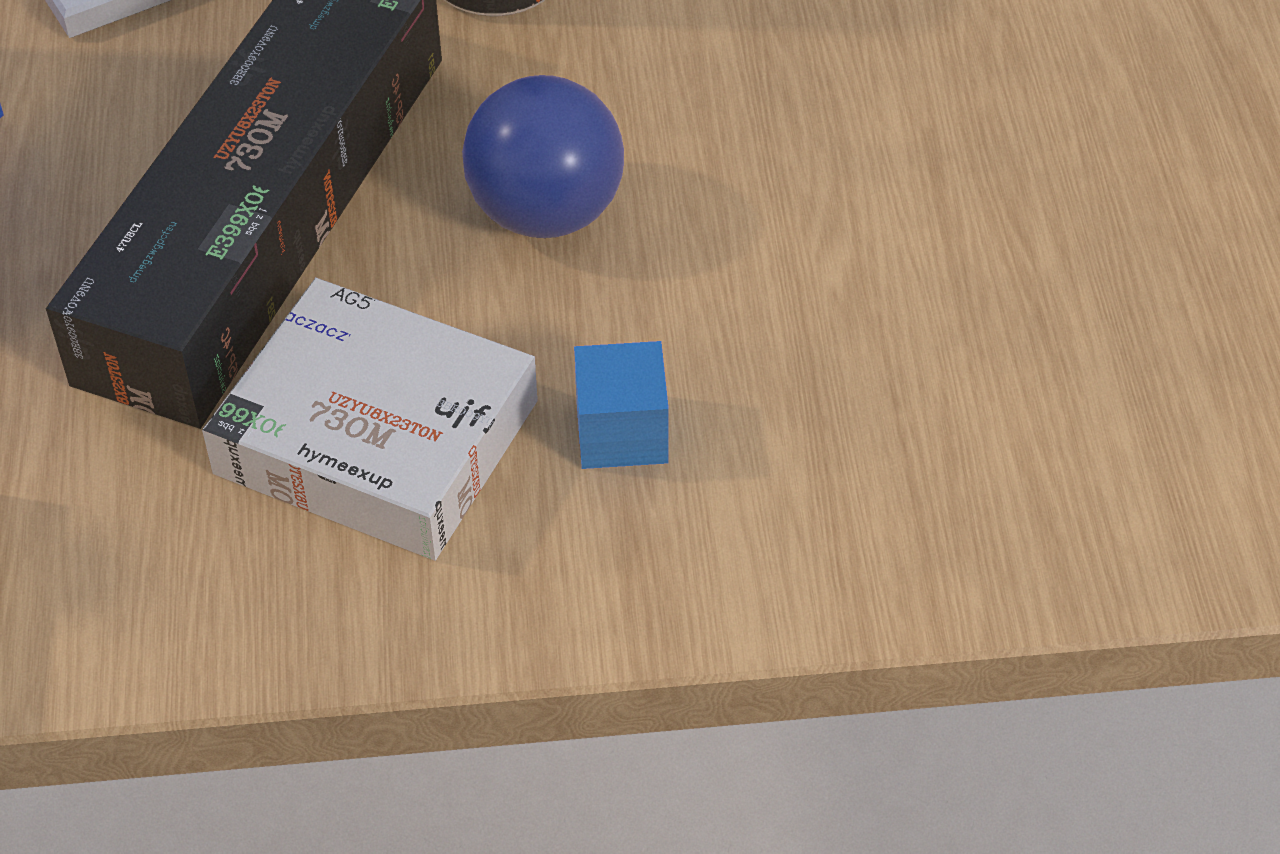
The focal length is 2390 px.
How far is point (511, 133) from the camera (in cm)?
81.3
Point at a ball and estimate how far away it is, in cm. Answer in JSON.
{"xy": [543, 156], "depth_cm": 81.1}
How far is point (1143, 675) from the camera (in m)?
0.761
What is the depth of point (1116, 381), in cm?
81.1
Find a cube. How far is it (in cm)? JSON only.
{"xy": [622, 404], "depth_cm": 76.9}
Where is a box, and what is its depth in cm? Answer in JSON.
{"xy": [372, 417], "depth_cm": 77.1}
